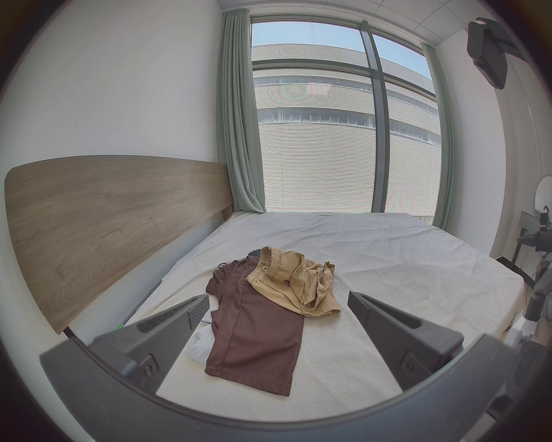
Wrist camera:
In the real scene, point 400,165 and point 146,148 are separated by 2.2 meters, point to point.
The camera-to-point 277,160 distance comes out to 1.4 meters.
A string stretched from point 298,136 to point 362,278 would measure 1.4 meters.
